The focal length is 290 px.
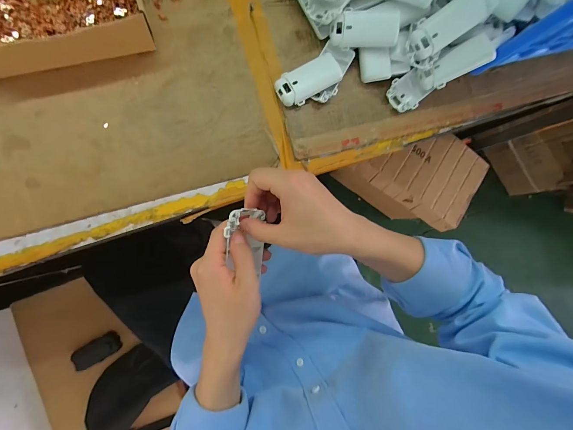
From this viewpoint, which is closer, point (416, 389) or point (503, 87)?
point (416, 389)

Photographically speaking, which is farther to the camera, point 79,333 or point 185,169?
point 79,333

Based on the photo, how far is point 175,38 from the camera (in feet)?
1.281

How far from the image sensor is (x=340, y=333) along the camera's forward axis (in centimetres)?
43.1

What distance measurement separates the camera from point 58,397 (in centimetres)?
69.8

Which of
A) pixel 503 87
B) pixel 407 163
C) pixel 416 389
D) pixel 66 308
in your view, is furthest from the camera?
pixel 407 163

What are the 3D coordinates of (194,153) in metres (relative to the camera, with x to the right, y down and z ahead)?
(-0.127, -0.085, 0.396)

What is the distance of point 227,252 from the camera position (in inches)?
12.09

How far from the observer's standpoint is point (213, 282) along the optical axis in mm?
286

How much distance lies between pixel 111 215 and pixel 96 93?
0.161 metres

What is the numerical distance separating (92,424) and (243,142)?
735 mm

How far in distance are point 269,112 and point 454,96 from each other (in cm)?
30.5

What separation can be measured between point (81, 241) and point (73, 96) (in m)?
0.187

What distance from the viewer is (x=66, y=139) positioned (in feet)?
1.209

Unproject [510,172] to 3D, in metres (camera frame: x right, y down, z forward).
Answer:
(0.944, -0.183, 1.247)

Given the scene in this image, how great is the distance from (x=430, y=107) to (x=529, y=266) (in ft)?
4.360

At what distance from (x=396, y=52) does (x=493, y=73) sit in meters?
0.189

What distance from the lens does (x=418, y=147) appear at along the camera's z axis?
0.917 metres

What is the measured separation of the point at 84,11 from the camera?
1.135 feet

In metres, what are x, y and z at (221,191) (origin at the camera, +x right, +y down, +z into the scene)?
(-0.091, -0.034, 0.400)

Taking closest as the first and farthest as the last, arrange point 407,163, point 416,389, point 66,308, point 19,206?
1. point 416,389
2. point 19,206
3. point 66,308
4. point 407,163

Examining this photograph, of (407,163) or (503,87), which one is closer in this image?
(503,87)

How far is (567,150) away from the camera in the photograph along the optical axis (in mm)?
968
